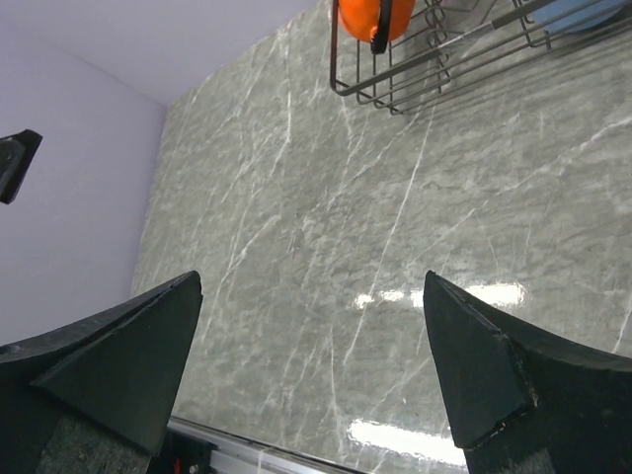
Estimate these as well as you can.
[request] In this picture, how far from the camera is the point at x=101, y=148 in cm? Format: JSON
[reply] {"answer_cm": 87.6}
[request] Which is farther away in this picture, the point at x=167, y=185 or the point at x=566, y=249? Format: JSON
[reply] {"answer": "point at x=167, y=185"}
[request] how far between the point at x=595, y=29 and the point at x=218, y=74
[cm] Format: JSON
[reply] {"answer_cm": 71.0}
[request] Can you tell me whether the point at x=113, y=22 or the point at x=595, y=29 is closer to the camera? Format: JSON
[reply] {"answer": "point at x=595, y=29"}
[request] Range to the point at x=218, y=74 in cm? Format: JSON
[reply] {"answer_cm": 85.1}
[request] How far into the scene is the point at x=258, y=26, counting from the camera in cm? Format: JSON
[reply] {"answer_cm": 74.1}
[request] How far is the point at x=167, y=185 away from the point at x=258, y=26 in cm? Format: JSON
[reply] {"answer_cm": 39.1}
